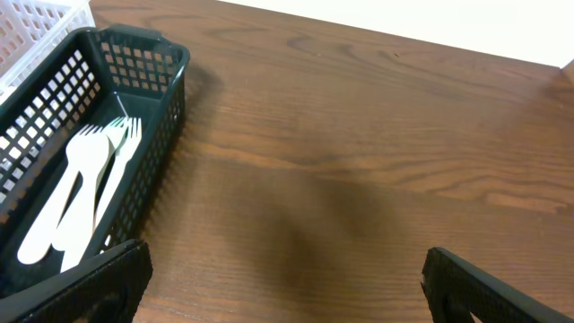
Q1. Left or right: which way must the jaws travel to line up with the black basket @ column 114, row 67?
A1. Hmm, left.

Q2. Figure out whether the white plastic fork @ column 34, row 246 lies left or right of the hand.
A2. From what I can see, left.

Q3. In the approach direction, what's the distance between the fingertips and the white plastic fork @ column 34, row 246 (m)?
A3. Roughly 0.129 m.

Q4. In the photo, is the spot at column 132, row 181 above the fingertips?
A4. Yes.

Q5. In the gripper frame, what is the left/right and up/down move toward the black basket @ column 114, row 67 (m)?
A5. Aligning the claw with the black basket @ column 114, row 67 in gripper coordinates takes 0.206 m to the left and 0.028 m up.

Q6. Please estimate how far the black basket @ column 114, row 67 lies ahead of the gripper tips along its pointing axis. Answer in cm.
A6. 28.9 cm or so.

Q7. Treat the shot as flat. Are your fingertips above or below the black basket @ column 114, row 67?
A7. In the shot, the fingertips are below the black basket @ column 114, row 67.

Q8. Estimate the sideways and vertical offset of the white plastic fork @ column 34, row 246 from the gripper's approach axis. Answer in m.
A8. Move the gripper 0.224 m to the left and 0.106 m down.

